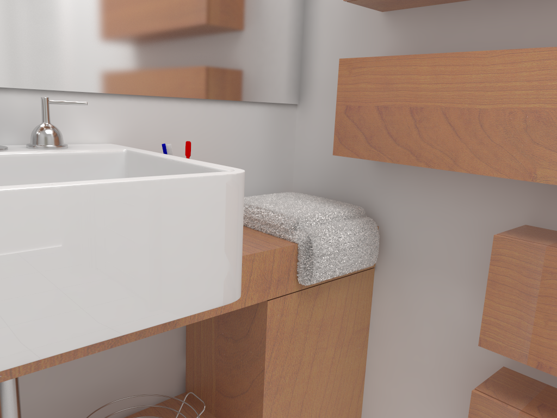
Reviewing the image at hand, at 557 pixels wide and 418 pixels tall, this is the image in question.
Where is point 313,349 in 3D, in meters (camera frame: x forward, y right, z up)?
(1.28, 0.09, -0.37)

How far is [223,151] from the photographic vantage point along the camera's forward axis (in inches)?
55.5

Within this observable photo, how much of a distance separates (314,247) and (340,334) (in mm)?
340

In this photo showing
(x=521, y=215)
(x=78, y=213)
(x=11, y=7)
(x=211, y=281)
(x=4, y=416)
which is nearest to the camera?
(x=78, y=213)

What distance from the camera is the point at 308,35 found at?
1506 millimetres

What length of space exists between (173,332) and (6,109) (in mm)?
740

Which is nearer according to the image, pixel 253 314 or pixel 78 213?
pixel 78 213

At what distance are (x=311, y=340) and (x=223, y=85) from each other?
740 mm

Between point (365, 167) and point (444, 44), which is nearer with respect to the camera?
point (444, 44)

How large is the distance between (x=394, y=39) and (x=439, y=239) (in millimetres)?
541

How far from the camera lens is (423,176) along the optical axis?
1263 millimetres

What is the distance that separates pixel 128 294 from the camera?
0.67m

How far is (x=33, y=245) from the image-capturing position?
572 millimetres

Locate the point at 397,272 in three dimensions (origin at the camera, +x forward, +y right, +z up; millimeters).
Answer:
(1354, 335, -178)

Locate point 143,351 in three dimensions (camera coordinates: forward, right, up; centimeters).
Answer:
(135, -38, -40)

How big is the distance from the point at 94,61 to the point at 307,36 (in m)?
0.68

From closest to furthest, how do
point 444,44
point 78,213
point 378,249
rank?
point 78,213
point 444,44
point 378,249

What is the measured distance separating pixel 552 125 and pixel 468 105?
17 cm

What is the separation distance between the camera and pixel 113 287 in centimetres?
65

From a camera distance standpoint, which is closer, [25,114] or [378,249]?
[25,114]

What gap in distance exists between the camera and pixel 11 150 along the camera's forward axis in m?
0.93

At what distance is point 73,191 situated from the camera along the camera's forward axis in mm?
592

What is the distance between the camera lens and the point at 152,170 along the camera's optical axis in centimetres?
98
